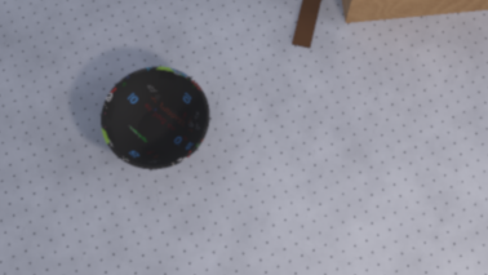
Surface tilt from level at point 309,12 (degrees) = 0
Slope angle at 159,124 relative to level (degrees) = 0
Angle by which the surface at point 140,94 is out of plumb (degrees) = 34
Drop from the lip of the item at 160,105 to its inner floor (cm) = 5
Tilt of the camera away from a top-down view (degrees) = 17
